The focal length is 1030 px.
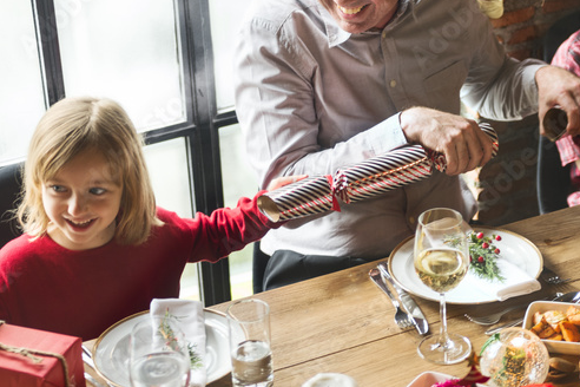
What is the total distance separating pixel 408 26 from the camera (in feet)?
8.30

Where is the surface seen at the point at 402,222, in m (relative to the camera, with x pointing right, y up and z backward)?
(0.28, -0.07, -2.51)

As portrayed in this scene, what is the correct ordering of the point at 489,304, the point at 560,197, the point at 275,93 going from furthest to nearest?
the point at 560,197 → the point at 275,93 → the point at 489,304

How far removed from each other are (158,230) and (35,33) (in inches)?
32.8

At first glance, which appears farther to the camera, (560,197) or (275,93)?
(560,197)

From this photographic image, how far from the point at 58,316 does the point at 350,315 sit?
62 centimetres

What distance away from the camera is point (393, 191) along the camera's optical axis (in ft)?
8.08

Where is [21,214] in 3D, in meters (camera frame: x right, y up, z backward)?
(-0.59, -0.05, -2.36)

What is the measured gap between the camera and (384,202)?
8.17 ft

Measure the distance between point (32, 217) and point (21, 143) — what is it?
2.49ft

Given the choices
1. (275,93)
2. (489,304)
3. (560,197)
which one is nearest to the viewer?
(489,304)

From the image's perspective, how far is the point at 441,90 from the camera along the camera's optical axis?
261 cm

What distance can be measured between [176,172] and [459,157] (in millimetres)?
1218

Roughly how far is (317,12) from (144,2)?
0.64m

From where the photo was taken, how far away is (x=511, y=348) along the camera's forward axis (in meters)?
1.73

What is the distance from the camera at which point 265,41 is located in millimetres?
2452

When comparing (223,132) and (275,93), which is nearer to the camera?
(275,93)

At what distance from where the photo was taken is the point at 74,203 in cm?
207

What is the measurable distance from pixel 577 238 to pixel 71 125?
3.52ft

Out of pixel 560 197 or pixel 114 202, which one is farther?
pixel 560 197

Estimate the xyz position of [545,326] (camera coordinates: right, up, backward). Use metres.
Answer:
(0.45, -0.24, -1.80)

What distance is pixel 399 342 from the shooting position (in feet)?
6.21

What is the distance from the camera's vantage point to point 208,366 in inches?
72.1
